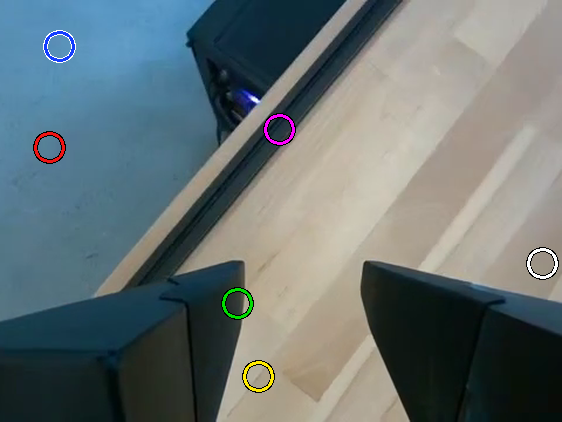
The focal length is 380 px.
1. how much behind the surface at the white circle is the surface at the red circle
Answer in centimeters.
85.3 cm
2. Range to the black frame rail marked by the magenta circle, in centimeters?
31.1 cm
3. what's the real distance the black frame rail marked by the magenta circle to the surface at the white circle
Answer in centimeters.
24.0 cm
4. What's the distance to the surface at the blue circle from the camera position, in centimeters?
122.5 cm
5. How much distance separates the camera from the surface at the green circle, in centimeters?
9.2 cm
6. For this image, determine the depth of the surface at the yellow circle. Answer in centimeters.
28.8 cm
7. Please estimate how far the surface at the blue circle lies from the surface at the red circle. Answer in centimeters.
34.8 cm
